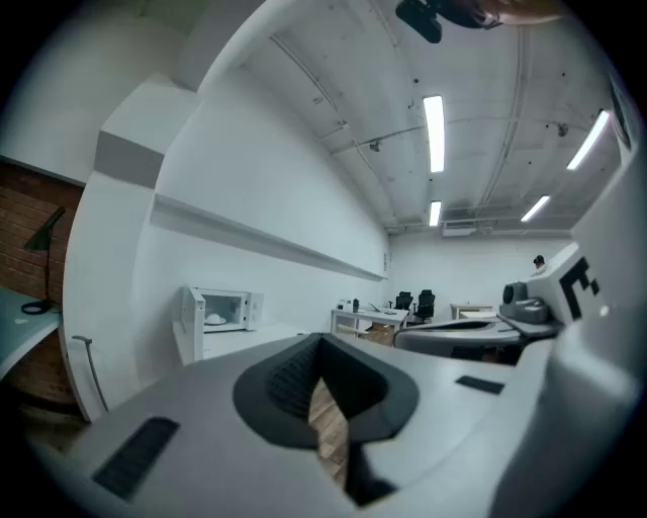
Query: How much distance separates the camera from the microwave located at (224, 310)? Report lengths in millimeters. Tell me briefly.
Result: The microwave located at (224, 310) is at a depth of 951 millimeters.
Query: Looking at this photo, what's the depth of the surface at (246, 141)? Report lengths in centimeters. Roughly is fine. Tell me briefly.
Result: The range from the camera to the surface at (246, 141) is 95 centimeters.
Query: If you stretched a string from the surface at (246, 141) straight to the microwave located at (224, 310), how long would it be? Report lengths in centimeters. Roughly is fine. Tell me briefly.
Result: The surface at (246, 141) and the microwave located at (224, 310) are 130 centimeters apart.
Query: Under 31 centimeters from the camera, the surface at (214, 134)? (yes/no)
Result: no
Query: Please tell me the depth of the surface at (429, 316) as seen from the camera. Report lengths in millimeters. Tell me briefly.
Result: The z-distance from the camera to the surface at (429, 316) is 3609 millimeters.
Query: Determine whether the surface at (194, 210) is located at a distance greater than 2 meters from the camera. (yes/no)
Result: no
